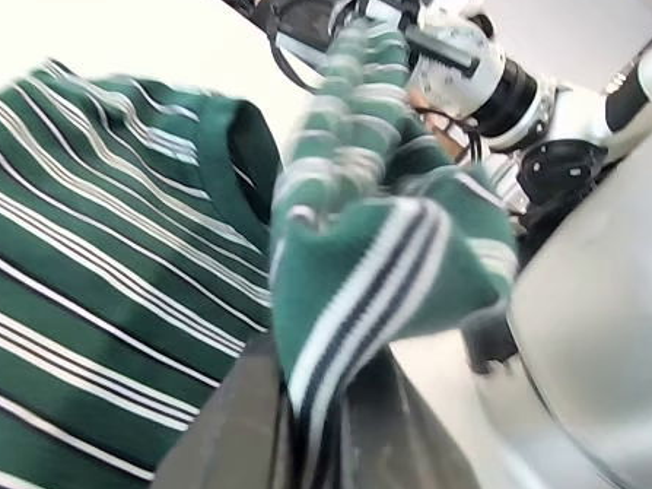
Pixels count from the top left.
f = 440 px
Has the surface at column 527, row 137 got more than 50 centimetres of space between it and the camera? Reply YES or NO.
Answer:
NO
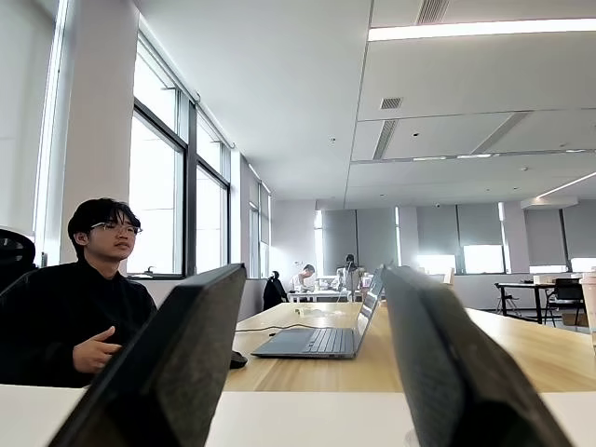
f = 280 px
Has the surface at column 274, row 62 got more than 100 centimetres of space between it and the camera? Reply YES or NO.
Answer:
YES
